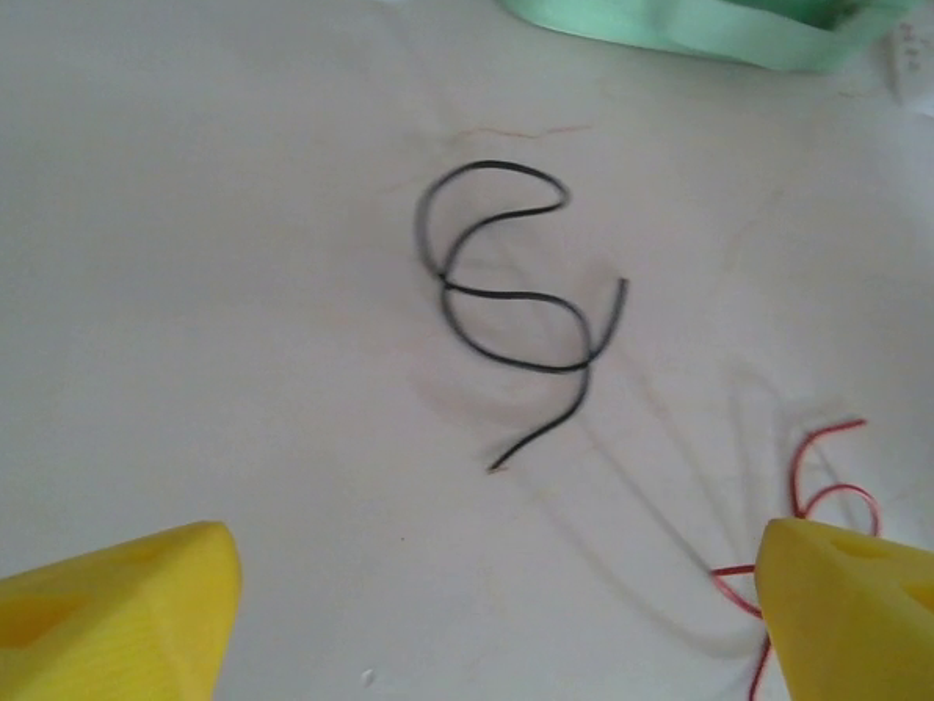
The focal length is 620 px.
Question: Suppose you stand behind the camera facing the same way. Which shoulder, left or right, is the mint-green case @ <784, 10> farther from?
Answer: left

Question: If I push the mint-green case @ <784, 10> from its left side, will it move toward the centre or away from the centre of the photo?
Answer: away from the centre

